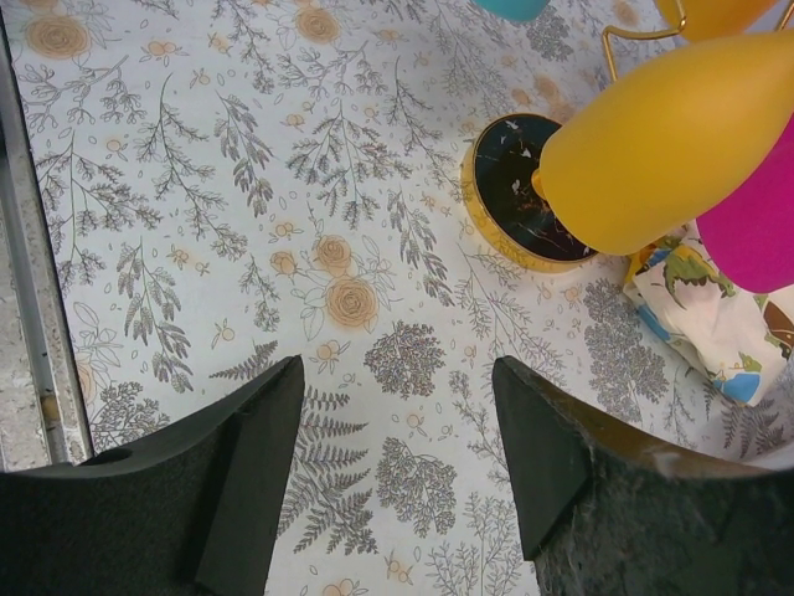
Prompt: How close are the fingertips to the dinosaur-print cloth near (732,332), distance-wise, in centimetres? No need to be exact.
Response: 40cm

